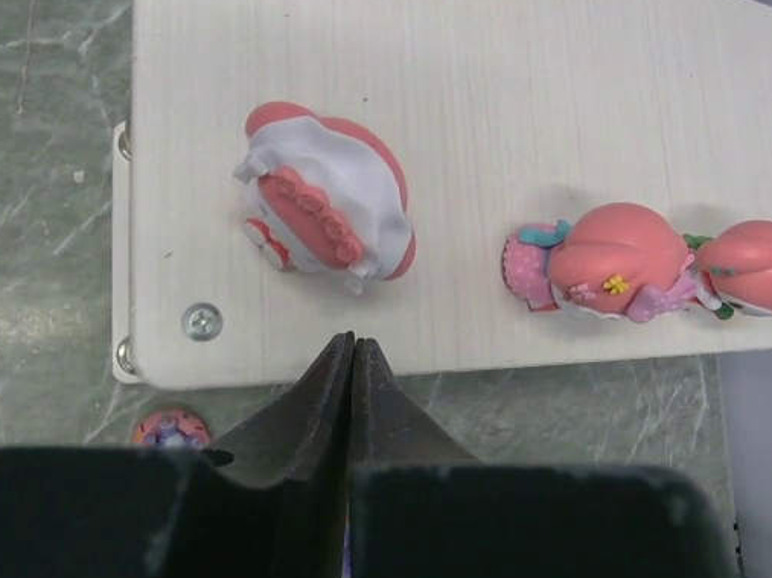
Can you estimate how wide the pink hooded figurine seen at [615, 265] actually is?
Approx. 3.8 cm.
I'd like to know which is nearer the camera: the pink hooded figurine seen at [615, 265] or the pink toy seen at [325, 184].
The pink toy.
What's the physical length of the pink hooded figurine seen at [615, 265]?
Approx. 6.4 cm.
